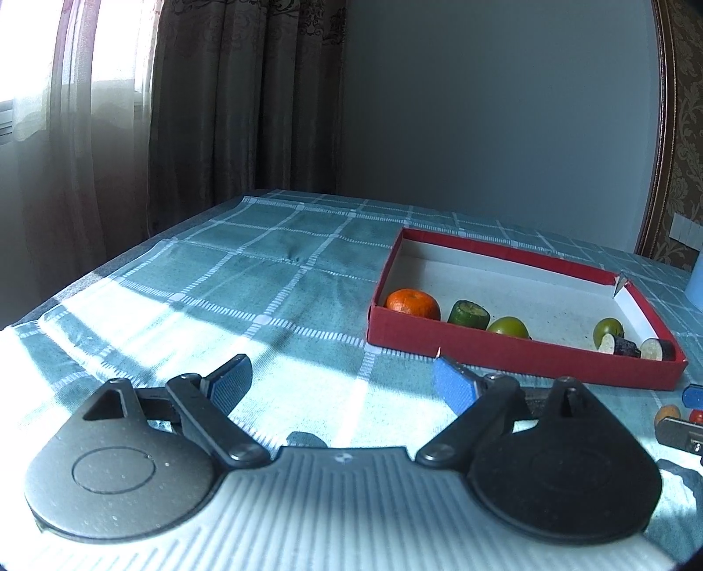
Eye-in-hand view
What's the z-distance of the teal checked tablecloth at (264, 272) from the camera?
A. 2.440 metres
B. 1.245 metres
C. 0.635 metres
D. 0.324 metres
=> D. 0.324 metres
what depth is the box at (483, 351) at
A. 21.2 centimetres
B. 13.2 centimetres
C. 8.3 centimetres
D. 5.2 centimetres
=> A. 21.2 centimetres
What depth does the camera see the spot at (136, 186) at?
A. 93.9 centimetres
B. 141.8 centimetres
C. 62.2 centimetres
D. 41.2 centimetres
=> C. 62.2 centimetres
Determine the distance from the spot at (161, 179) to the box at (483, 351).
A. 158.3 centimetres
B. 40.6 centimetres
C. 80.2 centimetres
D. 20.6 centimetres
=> C. 80.2 centimetres
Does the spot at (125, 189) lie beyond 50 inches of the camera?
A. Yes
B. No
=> B. No
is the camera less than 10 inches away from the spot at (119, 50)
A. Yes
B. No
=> B. No
